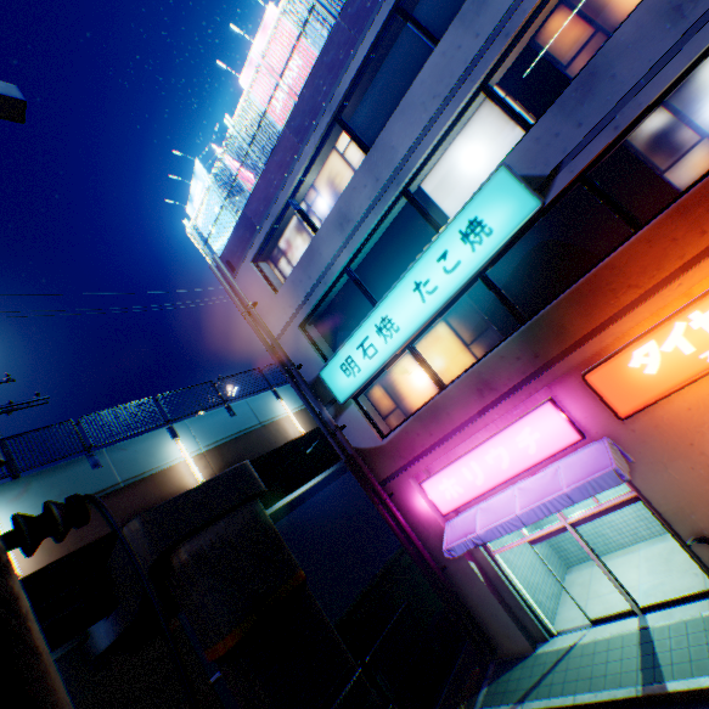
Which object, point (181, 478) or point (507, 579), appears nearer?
point (507, 579)

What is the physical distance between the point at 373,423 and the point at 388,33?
34.2 feet

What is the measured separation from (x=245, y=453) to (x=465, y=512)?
28.7ft

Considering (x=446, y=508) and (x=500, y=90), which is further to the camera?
(x=446, y=508)

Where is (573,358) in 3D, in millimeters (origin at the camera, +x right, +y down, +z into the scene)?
(4739, 81, 8330)

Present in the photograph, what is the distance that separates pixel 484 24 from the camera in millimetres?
8143

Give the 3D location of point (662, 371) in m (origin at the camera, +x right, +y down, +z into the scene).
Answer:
(6.06, 0.34, 7.54)

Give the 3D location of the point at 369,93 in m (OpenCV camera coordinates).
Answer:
(0.41, -7.14, 10.65)

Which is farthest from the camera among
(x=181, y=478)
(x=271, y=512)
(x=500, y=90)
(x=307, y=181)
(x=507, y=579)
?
(x=271, y=512)

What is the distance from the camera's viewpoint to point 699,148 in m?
7.03

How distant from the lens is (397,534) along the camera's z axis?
11.7 m

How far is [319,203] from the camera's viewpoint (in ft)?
40.4

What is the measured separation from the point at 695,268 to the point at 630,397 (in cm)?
267

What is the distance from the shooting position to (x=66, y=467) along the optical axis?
462 inches

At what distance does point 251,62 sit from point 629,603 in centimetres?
2012

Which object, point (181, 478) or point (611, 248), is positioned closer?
point (611, 248)

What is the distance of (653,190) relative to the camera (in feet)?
24.7

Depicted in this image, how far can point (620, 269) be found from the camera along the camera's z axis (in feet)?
24.8

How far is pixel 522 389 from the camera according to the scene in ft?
29.8

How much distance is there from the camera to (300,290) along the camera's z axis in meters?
12.6

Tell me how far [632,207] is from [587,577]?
1033cm

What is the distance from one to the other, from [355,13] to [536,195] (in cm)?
666

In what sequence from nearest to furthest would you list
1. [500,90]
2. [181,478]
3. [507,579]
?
[500,90] → [507,579] → [181,478]
